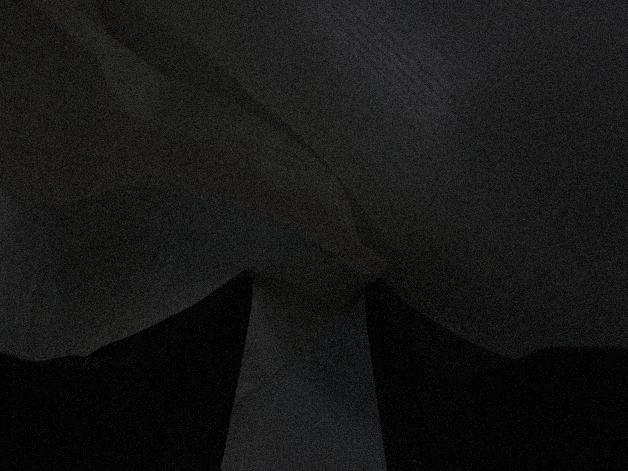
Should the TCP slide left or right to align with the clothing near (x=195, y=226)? left
